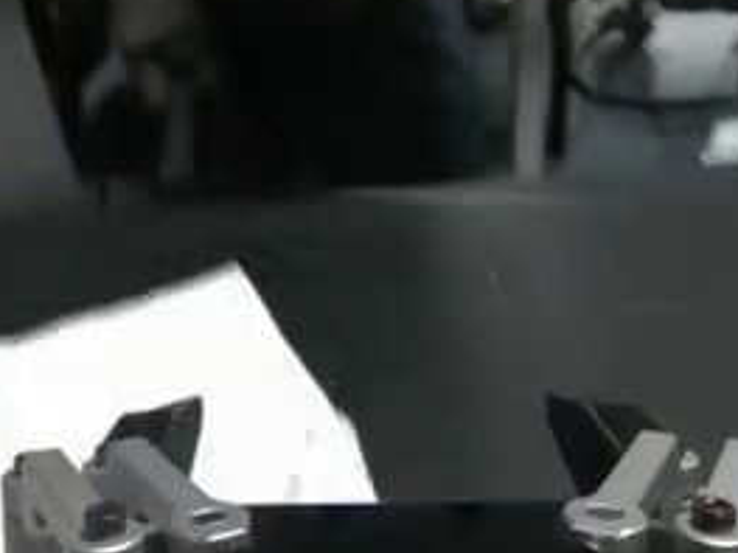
What's the distance from my viewpoint to the point at (674, 268)? (in millimetres) Roughly is fine. Reply in plain English.
The image puts the point at (674, 268) at a depth of 592 millimeters.
Distance of the point at (523, 32) from camera < 710 millimeters?
No
what's the real distance the point at (478, 287) to the point at (349, 242)
(in millimetres) Roughly is fine. Reply in plain English.
The straight-line distance between the point at (478, 287) and the point at (349, 242) is 113 millimeters.
Is the point at (349, 242) more in the foreground than the point at (669, 360)?
No
Now find how far the point at (669, 360) is from the point at (523, 32). (in millimetres) Roughly is fine. Reply in plain English.
Taking depth into account, the point at (523, 32) and the point at (669, 360) are 1130 millimeters apart.
How far is the point at (629, 287) from where the picture was taken? (in millimetres) Roughly is fine. Reply in plain English.
The distance between the lens and the point at (629, 287) is 579 millimeters.
Checking: how far is the point at (629, 287) from the point at (155, 312)? (in millimetres) Roughly is fine. Reply in plain English.
The point at (629, 287) and the point at (155, 312) are 299 millimeters apart.
please estimate depth for the point at (478, 287)
(in millimetres) Roughly is fine. Reply in plain English.
The scene depth at the point at (478, 287) is 590 millimeters.
